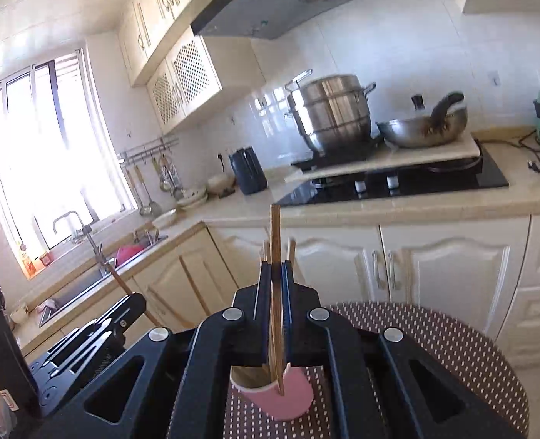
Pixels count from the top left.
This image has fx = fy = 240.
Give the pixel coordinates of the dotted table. (428, 341)
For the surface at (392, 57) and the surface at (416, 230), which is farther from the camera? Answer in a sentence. Looking at the surface at (392, 57) and the surface at (416, 230), the one further back is the surface at (392, 57).
